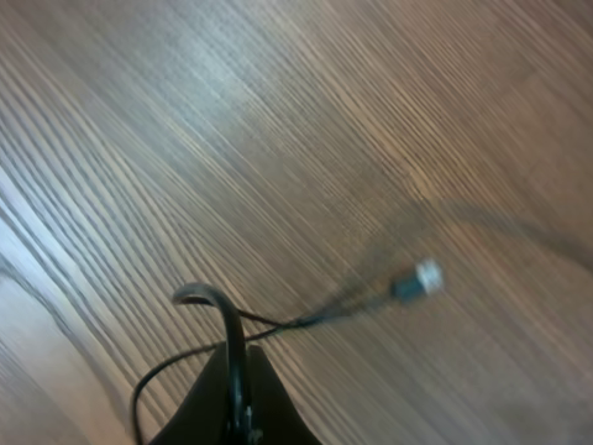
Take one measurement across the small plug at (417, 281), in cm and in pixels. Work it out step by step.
True size: about 3.3 cm
Opposite edges: (391, 295), (440, 270)
Size in the image = sqrt((440 - 391)^2 + (295 - 270)^2) = 55 px
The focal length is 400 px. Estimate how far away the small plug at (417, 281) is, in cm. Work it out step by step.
Depth = focal length * true size / size in the image = 400 * 3.3 / 55 = 24.0 cm
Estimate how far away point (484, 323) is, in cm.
24.5
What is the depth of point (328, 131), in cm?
24.8
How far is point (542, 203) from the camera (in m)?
0.238
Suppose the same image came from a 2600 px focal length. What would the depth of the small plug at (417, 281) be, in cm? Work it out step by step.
Depth = focal length * true size / size in the image = 2600 * 3.3 / 55 = 156.0 cm
